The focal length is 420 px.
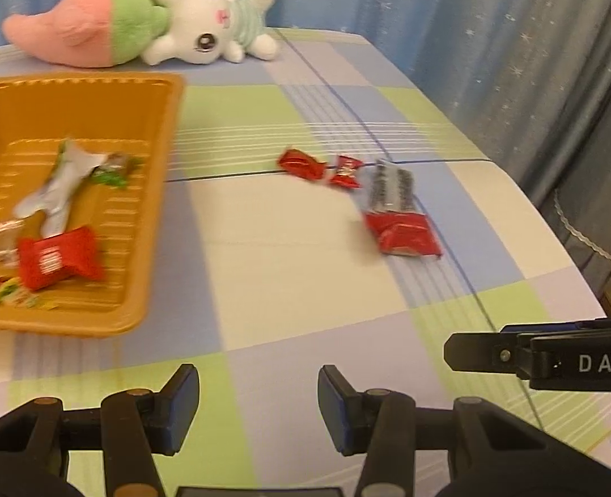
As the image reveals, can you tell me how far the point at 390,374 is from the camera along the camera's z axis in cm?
28.0

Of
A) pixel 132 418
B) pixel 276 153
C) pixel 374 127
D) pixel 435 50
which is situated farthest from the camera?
pixel 435 50

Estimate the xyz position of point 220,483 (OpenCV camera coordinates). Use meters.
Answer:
(-0.045, 0.133, 0.209)

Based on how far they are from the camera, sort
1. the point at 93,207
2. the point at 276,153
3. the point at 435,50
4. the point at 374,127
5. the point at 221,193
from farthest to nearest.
the point at 435,50
the point at 374,127
the point at 276,153
the point at 221,193
the point at 93,207

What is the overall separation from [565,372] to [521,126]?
4.187ft

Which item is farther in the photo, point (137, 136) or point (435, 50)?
point (435, 50)

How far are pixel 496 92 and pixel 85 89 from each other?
46.19 inches

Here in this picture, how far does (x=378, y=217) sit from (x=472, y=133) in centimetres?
108.9

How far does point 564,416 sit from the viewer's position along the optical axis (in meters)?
0.279

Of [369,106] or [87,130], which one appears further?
[369,106]

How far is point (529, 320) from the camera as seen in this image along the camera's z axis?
0.341 metres

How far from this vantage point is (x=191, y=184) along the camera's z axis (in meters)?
0.363

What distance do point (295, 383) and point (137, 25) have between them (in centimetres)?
44.3

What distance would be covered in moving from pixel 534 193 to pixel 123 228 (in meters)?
1.383

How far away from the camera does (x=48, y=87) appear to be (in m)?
0.328

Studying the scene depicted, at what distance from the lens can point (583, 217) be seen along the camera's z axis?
111.9 cm

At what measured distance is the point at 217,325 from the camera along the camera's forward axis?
277 millimetres

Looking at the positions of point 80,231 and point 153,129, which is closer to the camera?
point 80,231

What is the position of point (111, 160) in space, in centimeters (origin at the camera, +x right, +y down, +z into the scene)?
(-16.7, -7.9, 33.7)

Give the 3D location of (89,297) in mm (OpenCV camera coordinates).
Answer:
(-150, 33, 266)

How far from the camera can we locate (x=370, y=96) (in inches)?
21.57

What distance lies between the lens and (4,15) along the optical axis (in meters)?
0.517

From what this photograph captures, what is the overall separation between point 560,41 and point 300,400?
1245 millimetres
